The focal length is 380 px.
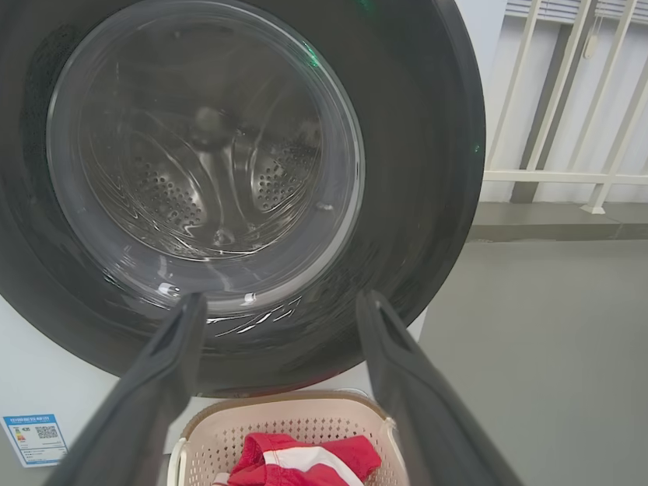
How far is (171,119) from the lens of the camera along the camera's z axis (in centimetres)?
41.0

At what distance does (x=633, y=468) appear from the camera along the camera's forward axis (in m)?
0.69

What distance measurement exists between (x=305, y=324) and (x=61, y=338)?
0.944 ft

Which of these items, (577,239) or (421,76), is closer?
(421,76)

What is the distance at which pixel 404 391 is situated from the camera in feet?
0.24

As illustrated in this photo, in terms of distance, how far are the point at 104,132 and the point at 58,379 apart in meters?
0.34

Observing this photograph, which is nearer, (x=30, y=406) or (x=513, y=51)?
(x=30, y=406)

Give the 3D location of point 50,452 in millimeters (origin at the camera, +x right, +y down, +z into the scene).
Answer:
(-420, 324, 510)

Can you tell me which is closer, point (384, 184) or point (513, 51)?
point (384, 184)

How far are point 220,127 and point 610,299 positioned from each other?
137.2cm

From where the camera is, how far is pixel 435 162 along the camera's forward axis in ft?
1.24

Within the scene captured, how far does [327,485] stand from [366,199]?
34.3 centimetres

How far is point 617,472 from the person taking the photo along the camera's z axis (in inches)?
26.73

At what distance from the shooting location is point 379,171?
0.41m

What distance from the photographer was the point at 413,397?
70 mm

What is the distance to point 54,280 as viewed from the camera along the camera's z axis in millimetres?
377

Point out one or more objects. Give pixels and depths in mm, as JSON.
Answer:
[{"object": "drum", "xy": [207, 180], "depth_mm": 453}]

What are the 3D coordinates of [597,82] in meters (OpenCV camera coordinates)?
(1.110, -0.652, 1.668)
